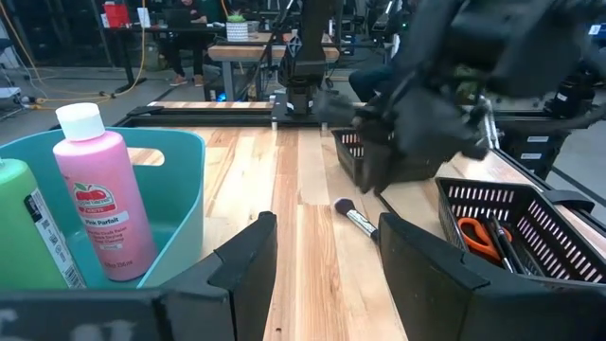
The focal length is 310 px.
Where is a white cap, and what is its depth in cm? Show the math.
Location: (79, 115)
Edges: (75, 104), (86, 139)
Apparent span = sqrt((86 - 75)^2 + (139 - 104)^2) = 37 px
True span ≈ 2.8 cm
Distance = focal length * true span / apparent span = 310 * 2.8 / 37 = 23.5 cm
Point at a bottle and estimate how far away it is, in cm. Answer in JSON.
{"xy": [91, 152], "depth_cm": 23.3}
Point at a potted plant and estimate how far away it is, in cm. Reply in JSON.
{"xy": [237, 22], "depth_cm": 188.9}
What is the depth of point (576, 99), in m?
0.656
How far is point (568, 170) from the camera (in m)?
2.197
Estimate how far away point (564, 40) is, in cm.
19.9
